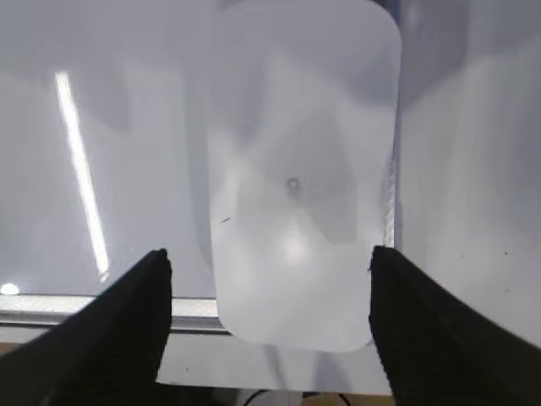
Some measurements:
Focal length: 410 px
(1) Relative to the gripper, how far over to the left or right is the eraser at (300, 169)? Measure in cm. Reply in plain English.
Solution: To line the gripper up with the eraser at (300, 169), it needs to move 1.1 cm to the right.
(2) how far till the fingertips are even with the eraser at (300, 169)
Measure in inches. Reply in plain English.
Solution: Ignoring sideways offset, the eraser at (300, 169) is ahead of the fingertips along the gripper's axis by 1.0 in.
